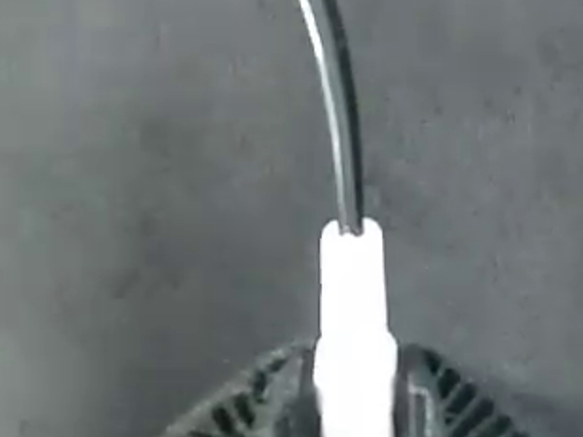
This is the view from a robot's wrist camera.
**Question:** Given 31 cm, is the small white plug at x=353, y=290 nearer the camera than that? Return a boolean.
**Answer:** true

**Question:** Given 9.1 cm, is the spot at pixel x=135, y=241 nearer the camera than that? Return a boolean.
**Answer:** false

**Question:** Given 7.7 cm, is the spot at pixel x=498, y=133 nearer the camera than that? Return a boolean.
**Answer:** false

**Question:** Given 46 cm, is the spot at pixel x=415, y=33 nearer the camera than that? Return a boolean.
**Answer:** true

**Question:** Given 7 cm, is the spot at pixel x=487, y=93 nearer the camera than that? Return a boolean.
**Answer:** false

